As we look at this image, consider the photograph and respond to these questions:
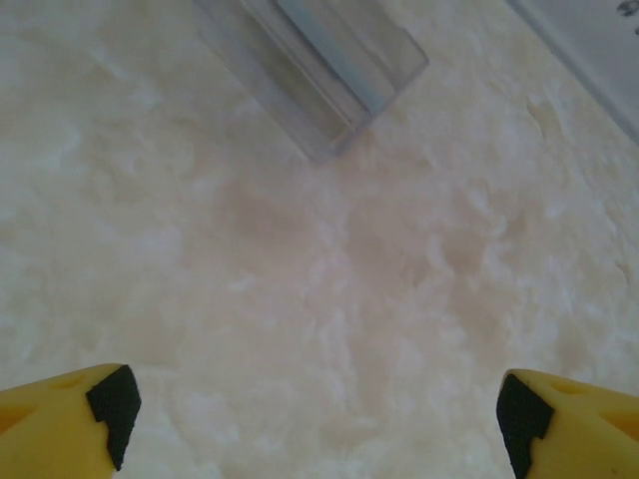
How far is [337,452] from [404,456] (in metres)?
0.05

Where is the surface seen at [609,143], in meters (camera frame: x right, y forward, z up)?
(0.267, 0.350, 0.090)

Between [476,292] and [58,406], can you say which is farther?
[476,292]

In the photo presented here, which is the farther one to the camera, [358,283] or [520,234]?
[520,234]

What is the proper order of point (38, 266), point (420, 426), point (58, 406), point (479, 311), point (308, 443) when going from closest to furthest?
point (58, 406) < point (38, 266) < point (308, 443) < point (420, 426) < point (479, 311)

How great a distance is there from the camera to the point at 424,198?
276 millimetres

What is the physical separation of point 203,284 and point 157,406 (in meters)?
0.07

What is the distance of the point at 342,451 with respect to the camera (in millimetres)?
241

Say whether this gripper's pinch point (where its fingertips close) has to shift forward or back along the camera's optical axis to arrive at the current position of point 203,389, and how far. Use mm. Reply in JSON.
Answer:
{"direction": "forward", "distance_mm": 122}

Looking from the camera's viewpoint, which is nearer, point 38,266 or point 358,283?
point 38,266

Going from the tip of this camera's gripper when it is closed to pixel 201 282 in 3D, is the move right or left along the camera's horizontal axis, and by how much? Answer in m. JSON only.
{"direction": "left", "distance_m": 0.063}

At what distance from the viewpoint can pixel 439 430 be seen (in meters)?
0.27

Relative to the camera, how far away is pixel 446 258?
0.28 m

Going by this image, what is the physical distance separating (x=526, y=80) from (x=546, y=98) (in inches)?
0.97

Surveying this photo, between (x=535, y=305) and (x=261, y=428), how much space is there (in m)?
0.23

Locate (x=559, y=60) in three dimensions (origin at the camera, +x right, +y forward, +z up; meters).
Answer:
(0.213, 0.335, 0.158)

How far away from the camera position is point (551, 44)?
333 mm

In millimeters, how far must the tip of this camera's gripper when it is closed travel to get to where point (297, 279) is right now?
146

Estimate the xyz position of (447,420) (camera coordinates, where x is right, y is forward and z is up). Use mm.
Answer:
(93, 269, -123)

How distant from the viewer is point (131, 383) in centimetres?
9.3

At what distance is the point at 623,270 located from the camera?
1.127 feet

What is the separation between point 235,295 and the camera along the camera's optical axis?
225 mm

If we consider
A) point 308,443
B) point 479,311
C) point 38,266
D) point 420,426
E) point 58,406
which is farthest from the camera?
point 479,311

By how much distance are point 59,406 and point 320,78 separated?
0.18 meters

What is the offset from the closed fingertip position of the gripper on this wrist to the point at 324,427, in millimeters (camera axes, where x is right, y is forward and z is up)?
(7, 144, -78)

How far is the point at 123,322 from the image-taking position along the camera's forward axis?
204 millimetres

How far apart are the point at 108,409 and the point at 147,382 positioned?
0.14 meters
